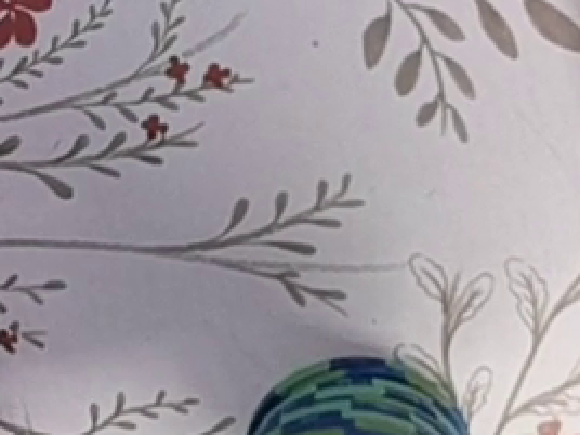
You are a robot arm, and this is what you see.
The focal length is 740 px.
For this image, determine the depth of point (559, 269).
124 mm
What is the direct line distance between point (366, 31) and point (501, 397)?
70 mm
Point (68, 133) to point (167, 336), how far?
39 mm
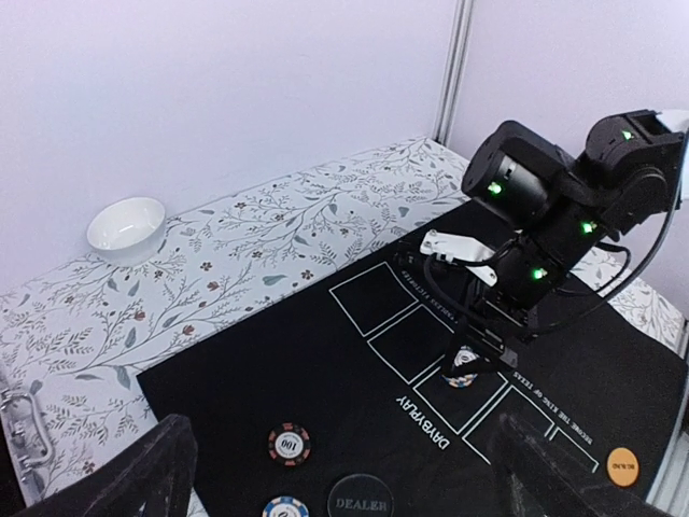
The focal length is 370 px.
For this image, determine the depth of point (336, 476).
299 mm
What is the direct line distance between point (336, 476) and point (369, 476)?
31 mm
Point (605, 33) to point (563, 246), how far?
533 mm
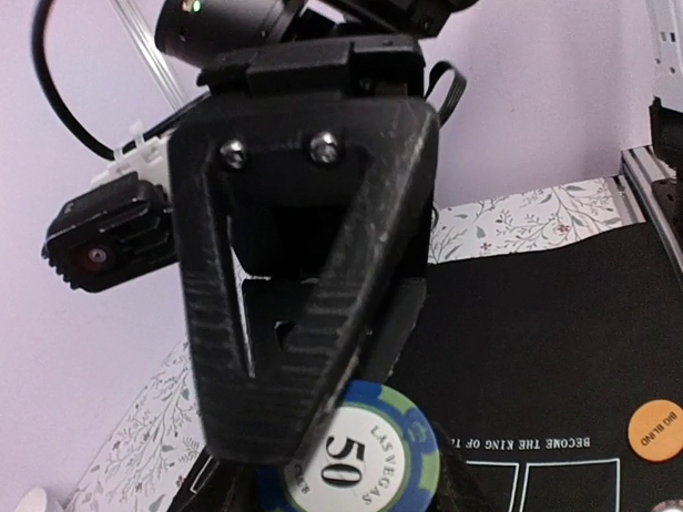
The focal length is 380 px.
For this image, determine the depth of point (323, 298).
65 mm
What is the direct line distance between point (477, 463) and point (573, 30)?
537 mm
Point (323, 298) to point (421, 500), how far?
44 mm
